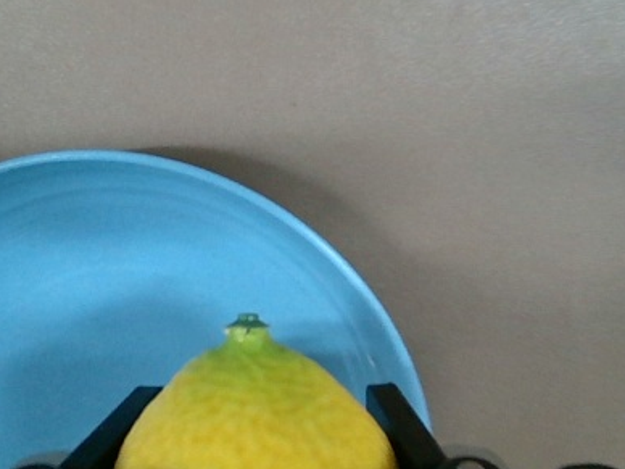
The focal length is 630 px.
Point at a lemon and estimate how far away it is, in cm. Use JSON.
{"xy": [256, 460], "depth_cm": 10.4}
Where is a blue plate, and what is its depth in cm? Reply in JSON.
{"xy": [52, 282], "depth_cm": 20.2}
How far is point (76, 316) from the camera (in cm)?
20.4
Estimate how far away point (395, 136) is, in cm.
19.9
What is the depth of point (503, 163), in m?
0.198
